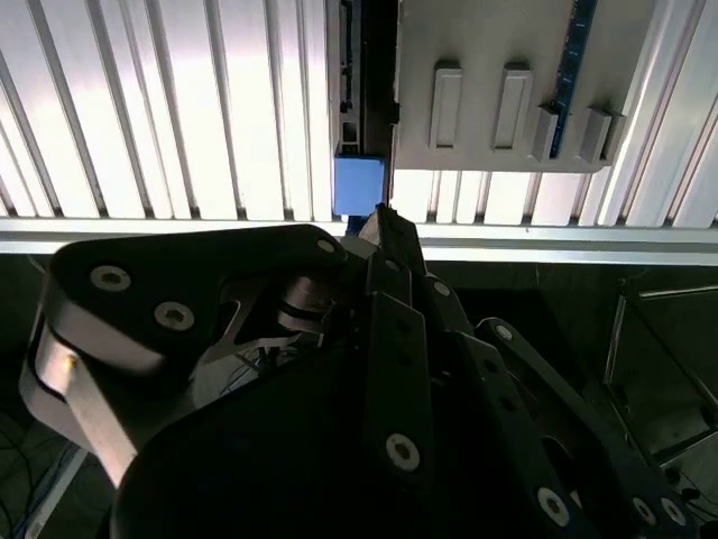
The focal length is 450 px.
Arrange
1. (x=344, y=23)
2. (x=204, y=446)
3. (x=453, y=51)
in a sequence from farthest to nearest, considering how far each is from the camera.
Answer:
(x=453, y=51), (x=344, y=23), (x=204, y=446)

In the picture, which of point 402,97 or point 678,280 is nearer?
point 402,97

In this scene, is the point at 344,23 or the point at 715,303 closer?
the point at 344,23

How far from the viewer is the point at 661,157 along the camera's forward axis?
0.33 m

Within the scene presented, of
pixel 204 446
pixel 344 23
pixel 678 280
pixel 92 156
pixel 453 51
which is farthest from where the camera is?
pixel 678 280

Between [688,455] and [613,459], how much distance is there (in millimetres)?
1578

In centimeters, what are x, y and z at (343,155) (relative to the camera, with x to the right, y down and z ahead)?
(-0.6, -4.6, 18.3)

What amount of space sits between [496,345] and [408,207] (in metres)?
0.26

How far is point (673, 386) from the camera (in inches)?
53.57

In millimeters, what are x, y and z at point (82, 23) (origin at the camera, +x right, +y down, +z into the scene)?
(-184, -163, 294)

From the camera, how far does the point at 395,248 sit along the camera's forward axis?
0.433 feet

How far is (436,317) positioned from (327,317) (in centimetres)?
2.7

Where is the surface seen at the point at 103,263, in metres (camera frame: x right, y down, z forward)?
(-0.044, -0.001, 0.076)

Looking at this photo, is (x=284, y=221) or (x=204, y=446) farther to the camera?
(x=284, y=221)

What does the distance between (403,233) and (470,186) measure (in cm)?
22.4

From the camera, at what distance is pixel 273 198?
0.36m

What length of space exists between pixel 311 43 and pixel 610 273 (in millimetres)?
1258

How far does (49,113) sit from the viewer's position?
327mm

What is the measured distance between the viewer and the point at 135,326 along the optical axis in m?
0.07

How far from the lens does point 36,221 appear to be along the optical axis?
37.6cm

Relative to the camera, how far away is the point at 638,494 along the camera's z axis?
0.263 feet

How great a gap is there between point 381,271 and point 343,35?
98 mm

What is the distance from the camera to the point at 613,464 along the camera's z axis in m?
0.08
